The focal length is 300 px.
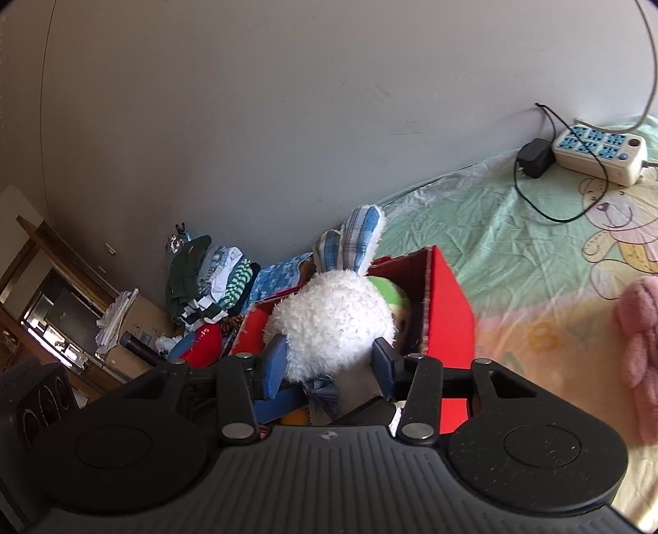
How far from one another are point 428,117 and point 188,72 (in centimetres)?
54.6

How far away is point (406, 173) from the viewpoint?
1.994 feet

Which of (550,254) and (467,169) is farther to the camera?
(467,169)

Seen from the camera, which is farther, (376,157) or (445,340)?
(376,157)

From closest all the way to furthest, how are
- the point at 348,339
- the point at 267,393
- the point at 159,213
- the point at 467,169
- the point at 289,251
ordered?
the point at 267,393 → the point at 348,339 → the point at 467,169 → the point at 289,251 → the point at 159,213

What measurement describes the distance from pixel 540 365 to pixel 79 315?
444.1 centimetres

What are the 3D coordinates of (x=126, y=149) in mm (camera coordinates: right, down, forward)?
(-694, -397, 819)

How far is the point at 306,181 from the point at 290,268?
22.6 cm

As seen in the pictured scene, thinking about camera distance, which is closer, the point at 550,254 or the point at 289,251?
the point at 550,254

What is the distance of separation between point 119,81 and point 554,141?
1064 mm

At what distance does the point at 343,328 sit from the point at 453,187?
1.638 feet

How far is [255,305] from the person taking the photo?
453mm

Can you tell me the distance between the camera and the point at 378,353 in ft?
0.395

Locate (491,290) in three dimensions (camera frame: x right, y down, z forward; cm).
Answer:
(20.4, 3.0, 35.0)

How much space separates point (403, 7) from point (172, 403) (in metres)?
0.563

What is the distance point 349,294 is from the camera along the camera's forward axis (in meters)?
0.144

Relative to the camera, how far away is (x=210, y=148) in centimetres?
72.0

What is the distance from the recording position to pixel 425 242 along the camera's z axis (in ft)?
1.643

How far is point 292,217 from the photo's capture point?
818mm

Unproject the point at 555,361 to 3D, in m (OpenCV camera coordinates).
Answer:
(0.225, 0.095, 0.235)

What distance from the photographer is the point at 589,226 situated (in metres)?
0.289

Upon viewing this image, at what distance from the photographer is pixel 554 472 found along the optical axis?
0.035 metres

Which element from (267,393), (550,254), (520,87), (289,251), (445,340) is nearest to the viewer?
(267,393)
